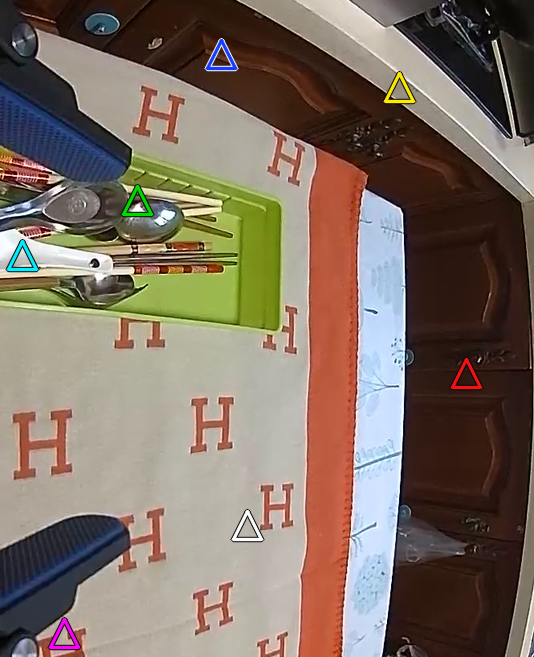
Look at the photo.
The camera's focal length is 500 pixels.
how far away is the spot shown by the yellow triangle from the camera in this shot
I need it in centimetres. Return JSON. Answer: {"answer_cm": 53.3}
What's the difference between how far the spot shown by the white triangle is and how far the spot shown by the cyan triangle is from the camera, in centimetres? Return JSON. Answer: {"answer_cm": 14.4}
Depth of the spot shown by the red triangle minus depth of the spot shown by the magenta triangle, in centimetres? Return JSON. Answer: {"answer_cm": 69.1}
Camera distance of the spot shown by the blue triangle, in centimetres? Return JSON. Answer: {"answer_cm": 50.7}
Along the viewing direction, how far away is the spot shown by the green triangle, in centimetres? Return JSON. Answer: {"answer_cm": 35.3}
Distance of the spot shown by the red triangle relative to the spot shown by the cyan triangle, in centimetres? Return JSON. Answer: {"answer_cm": 92.2}
